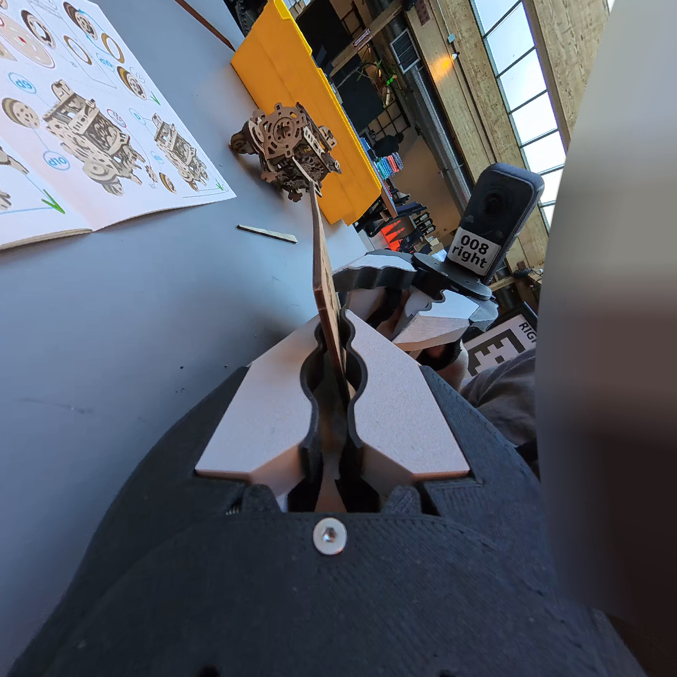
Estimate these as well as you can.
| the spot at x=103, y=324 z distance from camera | 11.4 cm |
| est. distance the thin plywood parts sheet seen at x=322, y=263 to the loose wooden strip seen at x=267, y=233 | 19.5 cm |
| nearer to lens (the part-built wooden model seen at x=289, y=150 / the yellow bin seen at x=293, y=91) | the part-built wooden model |
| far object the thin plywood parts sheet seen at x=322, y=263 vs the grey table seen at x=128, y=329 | the grey table |
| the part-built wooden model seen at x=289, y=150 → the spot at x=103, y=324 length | 25.5 cm |
